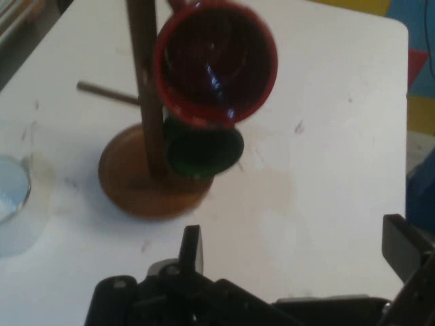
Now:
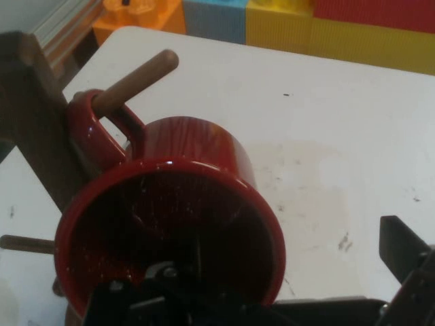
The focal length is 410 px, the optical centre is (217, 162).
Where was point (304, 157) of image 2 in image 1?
hidden
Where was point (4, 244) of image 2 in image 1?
[78, 89]
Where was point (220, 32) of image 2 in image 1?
out of view
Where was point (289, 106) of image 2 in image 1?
hidden
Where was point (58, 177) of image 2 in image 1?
[141, 25]
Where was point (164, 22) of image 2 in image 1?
out of view
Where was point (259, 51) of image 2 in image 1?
out of view
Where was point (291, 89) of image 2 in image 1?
hidden
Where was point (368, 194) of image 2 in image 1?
[316, 98]
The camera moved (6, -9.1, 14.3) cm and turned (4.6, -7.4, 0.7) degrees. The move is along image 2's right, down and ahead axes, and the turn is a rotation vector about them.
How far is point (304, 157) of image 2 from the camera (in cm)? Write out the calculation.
In image 1: hidden, so can't triangulate
Depth by eye ≈ 52.5 cm
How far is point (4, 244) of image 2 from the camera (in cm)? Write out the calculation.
In image 1: (78, 89)
Lens distortion: small
With the camera's turn undone = (78, 89) rotated by (-4.6, 7.4, -0.7) degrees = (135, 126)
Parallax in x = 135 - 4 = 131 px
Pixels from centre = 135 - 217 = -82 px
Depth = (focal length × move right - pixels from centre × move ahead) / parallax = (410 × 6 - (-82) × 14.3) / 131 = (2460 - (-1172.6)) / 131 = 3632.6 / 131 = 27.7 cm
